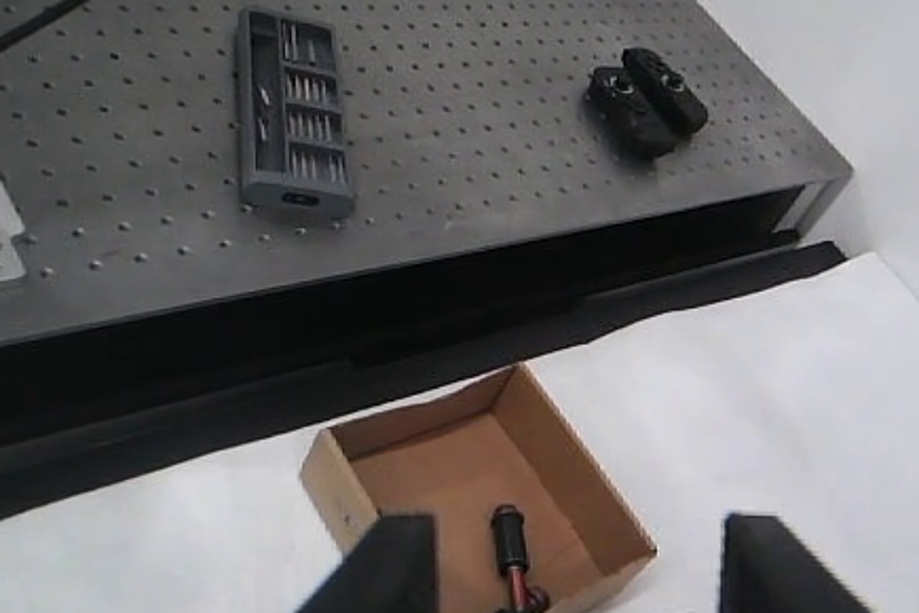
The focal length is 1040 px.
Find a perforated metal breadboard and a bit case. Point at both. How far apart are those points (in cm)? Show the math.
Perforated metal breadboard: at (442, 81), depth ≈ 79.7 cm
Bit case: at (288, 108), depth ≈ 67.4 cm
Offset in the image plane ≈ 9.6 cm
Depth offset = 79.7 - 67.4 = 12.3 cm
Total distance = √(offset in the image plane² + depth offset²) = √(9.6² + 12.3²) = 15.6 cm
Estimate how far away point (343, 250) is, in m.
0.644
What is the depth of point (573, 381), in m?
0.726
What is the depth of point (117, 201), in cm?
59.2
